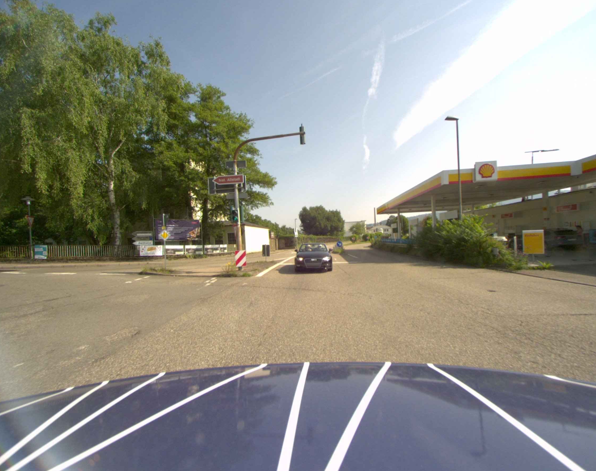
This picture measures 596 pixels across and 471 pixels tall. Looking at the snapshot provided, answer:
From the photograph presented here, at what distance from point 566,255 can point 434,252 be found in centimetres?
866

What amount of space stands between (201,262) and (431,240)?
1632 centimetres

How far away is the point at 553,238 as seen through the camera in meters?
15.3

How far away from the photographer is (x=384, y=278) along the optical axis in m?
9.93

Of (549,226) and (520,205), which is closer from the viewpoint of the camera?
(549,226)

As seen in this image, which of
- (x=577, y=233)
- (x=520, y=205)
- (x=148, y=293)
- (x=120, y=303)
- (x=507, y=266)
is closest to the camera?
(x=120, y=303)

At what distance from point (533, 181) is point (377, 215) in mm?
19544

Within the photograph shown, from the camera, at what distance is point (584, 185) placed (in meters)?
16.6

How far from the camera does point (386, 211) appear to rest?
2838 centimetres

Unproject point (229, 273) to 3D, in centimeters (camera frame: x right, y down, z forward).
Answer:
(-303, 172, 1080)

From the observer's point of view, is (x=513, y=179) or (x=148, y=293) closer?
(x=148, y=293)

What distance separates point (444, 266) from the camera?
43.2 ft

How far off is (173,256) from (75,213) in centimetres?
620

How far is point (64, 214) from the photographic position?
16719 millimetres

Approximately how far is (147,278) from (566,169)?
23.3 meters

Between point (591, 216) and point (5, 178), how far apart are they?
1442 inches

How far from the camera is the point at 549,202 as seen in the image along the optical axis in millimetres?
18166

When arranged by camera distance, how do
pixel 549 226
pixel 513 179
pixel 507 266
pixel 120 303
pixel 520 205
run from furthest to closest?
pixel 520 205 > pixel 549 226 > pixel 513 179 > pixel 507 266 > pixel 120 303

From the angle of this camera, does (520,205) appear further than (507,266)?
Yes

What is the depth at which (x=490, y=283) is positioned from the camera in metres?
8.14

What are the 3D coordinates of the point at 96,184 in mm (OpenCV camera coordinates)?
(-13967, -3556, 17465)

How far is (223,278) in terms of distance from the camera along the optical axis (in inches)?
415

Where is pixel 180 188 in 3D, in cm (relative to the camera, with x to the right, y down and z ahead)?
(-856, -341, 1808)
